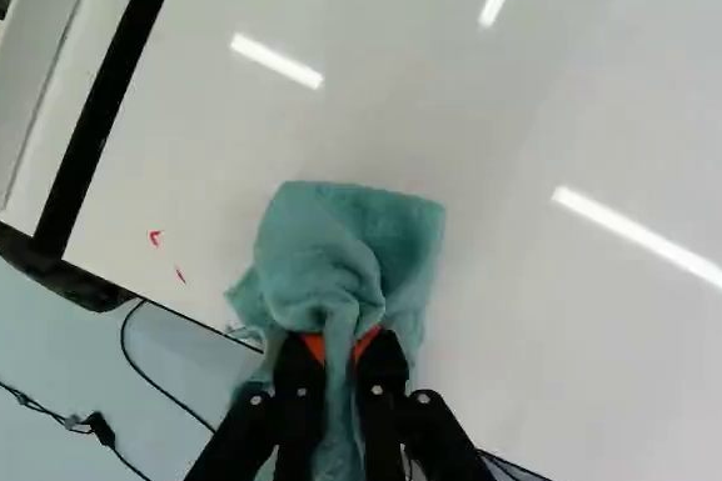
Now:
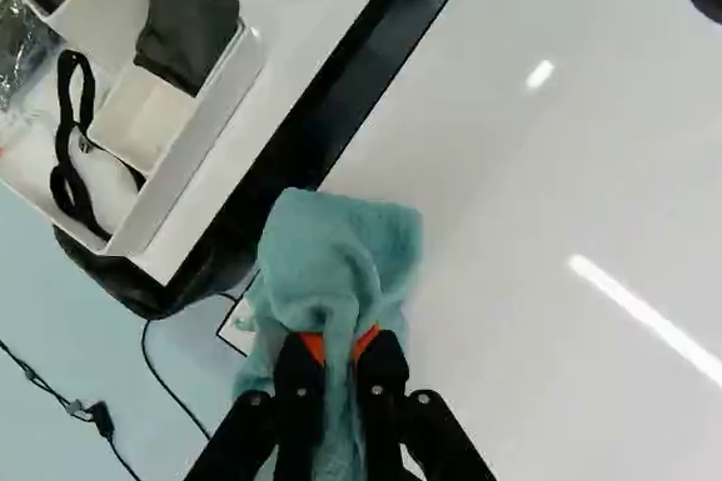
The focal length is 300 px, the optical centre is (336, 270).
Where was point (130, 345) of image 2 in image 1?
[111, 349]
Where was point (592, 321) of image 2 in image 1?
[462, 160]
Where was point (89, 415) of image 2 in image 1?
[87, 427]
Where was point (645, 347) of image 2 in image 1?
[529, 178]
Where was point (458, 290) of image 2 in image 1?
[306, 156]
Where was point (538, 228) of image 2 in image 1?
[382, 65]
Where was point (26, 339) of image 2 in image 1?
[11, 365]
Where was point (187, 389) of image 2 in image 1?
[176, 383]
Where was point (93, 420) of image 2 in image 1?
[92, 431]
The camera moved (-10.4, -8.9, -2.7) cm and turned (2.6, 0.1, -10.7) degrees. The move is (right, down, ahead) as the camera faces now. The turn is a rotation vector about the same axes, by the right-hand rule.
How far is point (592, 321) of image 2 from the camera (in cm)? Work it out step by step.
Same point in image 1: (462, 160)
Lens distortion: small
With the camera's turn undone = (462, 160) rotated by (-2.6, -0.1, 10.7) degrees = (476, 200)
Parallax in y = 200 − 321 = -121 px
Pixels from centre = 200 − 270 = -70 px
Depth = (focal length × move down − pixels from centre × move ahead) ÷ parallax = (300 × (-8.9) − (-70) × (-2.7)) ÷ (-121) = (-2670 − 189) ÷ (-121) = -2859 ÷ (-121) = 23.6 cm
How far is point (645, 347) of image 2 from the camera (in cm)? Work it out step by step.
Same point in image 1: (529, 178)
Lens distortion: small
With the camera's turn undone = (529, 178) rotated by (-2.6, -0.1, 10.7) degrees = (539, 229)
Parallax in y = 229 − 347 = -118 px
Pixels from centre = 229 − 270 = -41 px
Depth = (focal length × move down − pixels from centre × move ahead) ÷ parallax = (300 × (-8.9) − (-41) × (-2.7)) ÷ (-118) = (-2670 − 110.7) ÷ (-118) = -2780.7 ÷ (-118) = 23.6 cm
